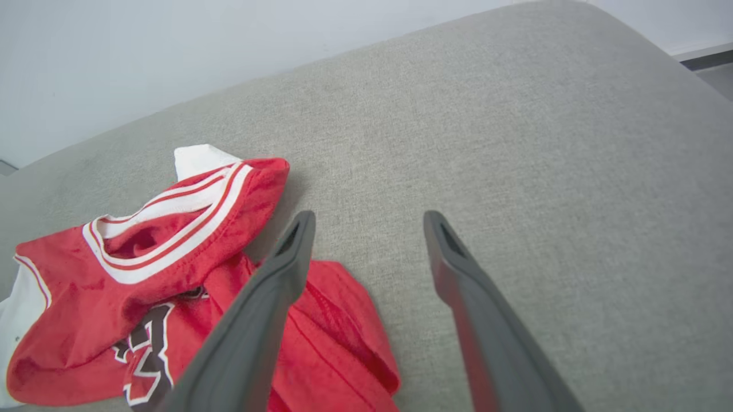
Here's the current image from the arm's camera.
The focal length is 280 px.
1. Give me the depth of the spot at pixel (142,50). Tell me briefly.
Close to 504 mm.
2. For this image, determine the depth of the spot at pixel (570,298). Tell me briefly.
That's 158 mm.
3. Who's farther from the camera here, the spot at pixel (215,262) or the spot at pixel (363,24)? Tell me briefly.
I'd go with the spot at pixel (363,24).
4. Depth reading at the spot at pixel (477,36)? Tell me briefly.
Its depth is about 318 mm.
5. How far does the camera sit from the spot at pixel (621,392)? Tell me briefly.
Around 129 mm.
